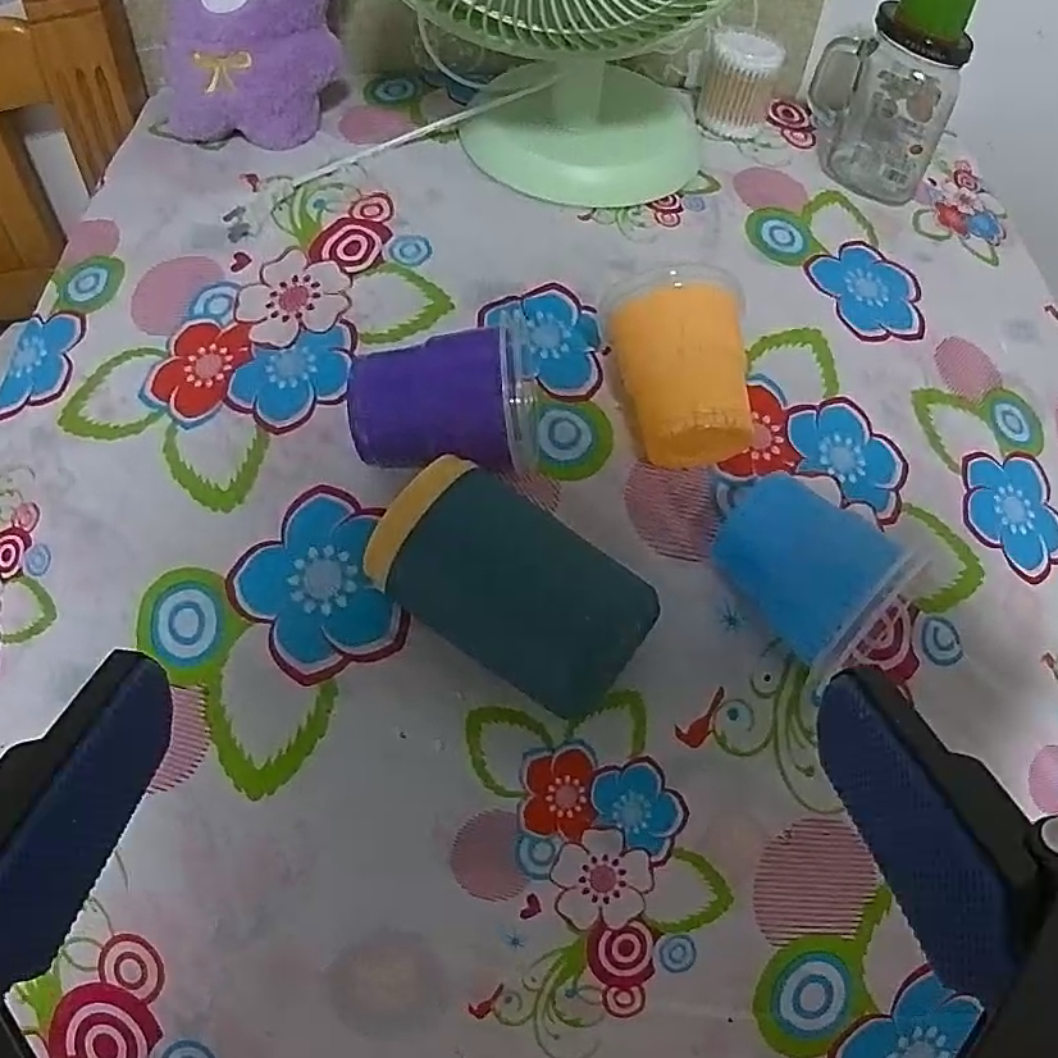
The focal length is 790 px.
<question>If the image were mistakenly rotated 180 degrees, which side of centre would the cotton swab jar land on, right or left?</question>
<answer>left</answer>
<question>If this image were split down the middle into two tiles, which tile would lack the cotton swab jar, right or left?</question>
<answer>left</answer>
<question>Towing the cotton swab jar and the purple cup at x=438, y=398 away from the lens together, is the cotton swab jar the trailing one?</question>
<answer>no</answer>
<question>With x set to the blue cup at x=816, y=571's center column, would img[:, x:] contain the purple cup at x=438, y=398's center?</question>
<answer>no</answer>
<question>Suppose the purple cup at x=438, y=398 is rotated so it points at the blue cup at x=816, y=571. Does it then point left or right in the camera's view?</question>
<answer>right</answer>
